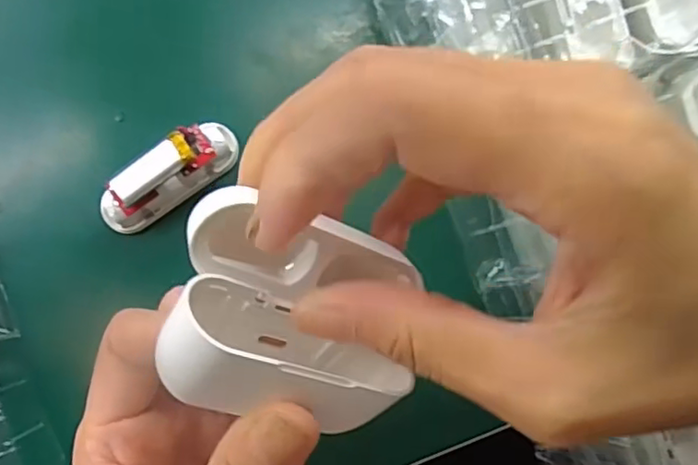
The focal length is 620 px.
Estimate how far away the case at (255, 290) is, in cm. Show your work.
Edges: (166, 318), (415, 384)
Real size ≈ 6.2 cm
Size in the image = √((415 − 166)² + (384 − 318)²) = 258 px
Depth = focal length × real size ÷ size in the image = 620 × 6.2 ÷ 258 = 14.9 cm
